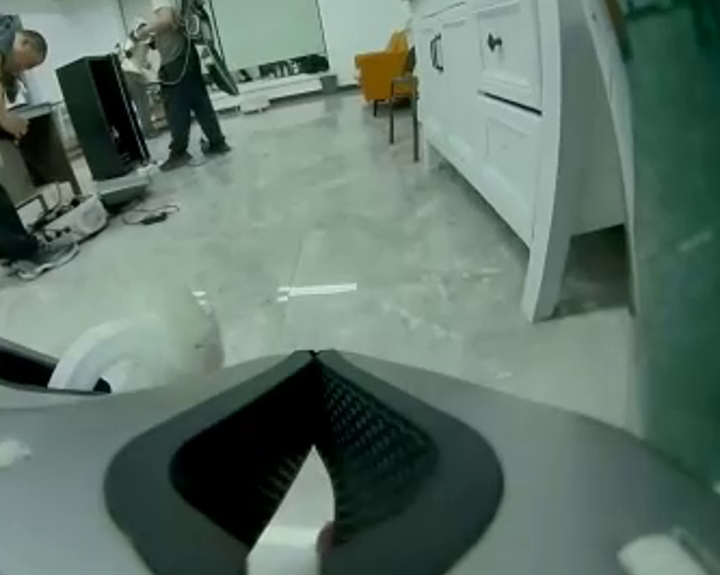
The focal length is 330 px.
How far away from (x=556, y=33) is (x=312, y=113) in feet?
10.097

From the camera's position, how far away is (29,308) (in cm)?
87.6

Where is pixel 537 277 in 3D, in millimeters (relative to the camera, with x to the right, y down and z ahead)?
(355, -6, 637)

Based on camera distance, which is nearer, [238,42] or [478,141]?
[478,141]

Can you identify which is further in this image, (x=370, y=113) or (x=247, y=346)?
(x=370, y=113)

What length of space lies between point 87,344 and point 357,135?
85.13 inches

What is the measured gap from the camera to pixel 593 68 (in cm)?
37.4

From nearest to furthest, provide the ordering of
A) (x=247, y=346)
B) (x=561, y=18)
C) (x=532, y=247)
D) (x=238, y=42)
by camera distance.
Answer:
(x=561, y=18)
(x=532, y=247)
(x=247, y=346)
(x=238, y=42)

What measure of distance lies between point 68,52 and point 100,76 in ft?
10.429

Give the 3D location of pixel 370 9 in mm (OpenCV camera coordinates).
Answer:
(243, -3579, 3285)

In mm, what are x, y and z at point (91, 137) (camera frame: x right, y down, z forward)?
(-2163, -1089, 1916)

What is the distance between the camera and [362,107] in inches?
115.24

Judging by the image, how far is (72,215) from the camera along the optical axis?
3.781ft

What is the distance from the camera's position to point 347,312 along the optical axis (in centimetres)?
79.5

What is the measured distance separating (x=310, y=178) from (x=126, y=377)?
4.853 feet

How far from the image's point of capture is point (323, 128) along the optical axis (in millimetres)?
2355

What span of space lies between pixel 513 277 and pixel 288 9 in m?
4.522

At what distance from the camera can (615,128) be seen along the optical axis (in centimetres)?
45.2

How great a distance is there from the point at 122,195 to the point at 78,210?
28.9 centimetres

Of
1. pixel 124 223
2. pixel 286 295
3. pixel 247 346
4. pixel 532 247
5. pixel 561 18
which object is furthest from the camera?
pixel 124 223

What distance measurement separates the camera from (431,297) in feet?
2.622

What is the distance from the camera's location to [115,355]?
166 millimetres

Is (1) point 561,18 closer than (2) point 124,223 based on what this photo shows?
Yes
